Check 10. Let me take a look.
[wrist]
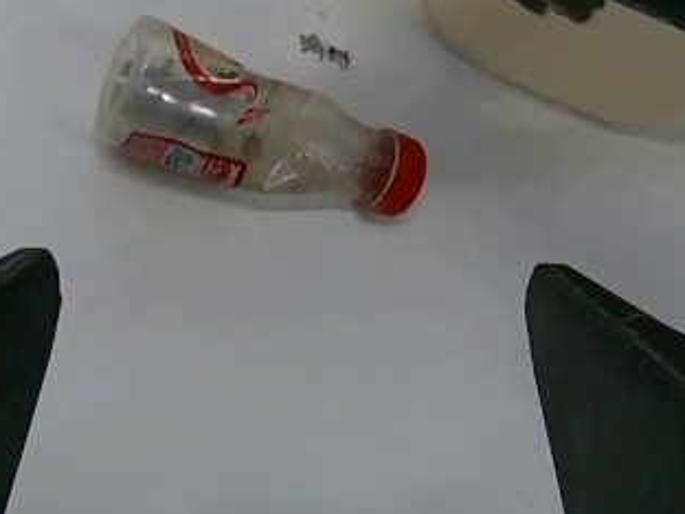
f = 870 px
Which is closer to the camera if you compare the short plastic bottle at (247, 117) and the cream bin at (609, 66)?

the short plastic bottle

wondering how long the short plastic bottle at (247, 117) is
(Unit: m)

0.149 m

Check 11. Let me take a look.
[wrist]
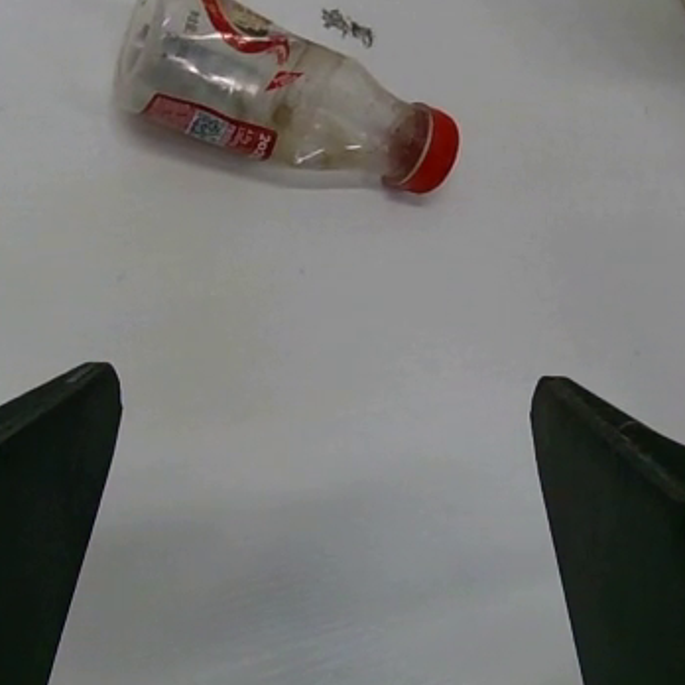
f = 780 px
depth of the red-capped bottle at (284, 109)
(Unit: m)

0.310 m

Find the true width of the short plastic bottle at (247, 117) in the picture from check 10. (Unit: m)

0.054 m

